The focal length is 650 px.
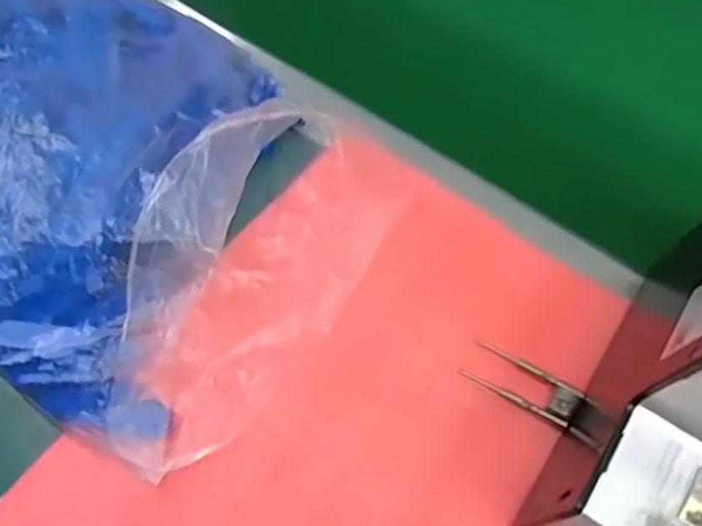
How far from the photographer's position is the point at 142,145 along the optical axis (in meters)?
0.359

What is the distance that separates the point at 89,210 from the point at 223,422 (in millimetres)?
136

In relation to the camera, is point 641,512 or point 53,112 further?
point 53,112

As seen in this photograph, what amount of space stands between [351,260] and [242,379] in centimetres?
9.6

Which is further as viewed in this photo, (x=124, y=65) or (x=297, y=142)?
(x=297, y=142)

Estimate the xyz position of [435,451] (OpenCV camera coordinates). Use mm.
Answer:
(42, 100, 362)

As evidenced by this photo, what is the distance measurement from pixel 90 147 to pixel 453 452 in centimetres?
26.2

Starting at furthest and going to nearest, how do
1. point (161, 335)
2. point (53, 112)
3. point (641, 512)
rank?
point (53, 112) > point (161, 335) > point (641, 512)

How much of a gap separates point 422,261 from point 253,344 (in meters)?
0.108

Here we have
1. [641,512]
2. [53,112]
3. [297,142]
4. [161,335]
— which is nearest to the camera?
[641,512]

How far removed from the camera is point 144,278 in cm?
33.1

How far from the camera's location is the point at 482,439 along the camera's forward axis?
36.5 centimetres

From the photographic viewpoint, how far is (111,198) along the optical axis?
338mm

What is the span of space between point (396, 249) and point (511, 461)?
5.01 inches

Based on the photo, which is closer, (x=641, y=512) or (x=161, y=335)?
(x=641, y=512)

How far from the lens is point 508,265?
396 millimetres

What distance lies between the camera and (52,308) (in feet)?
1.110

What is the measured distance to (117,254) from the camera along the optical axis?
327 mm

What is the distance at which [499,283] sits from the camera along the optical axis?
0.394 meters

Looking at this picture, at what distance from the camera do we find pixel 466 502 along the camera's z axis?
1.148 feet

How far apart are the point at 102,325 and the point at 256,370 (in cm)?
8.8

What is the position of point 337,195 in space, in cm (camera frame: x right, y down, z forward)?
(-1.0, -4.2, 40.9)

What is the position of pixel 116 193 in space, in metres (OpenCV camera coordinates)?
(-0.128, -0.038, 0.340)
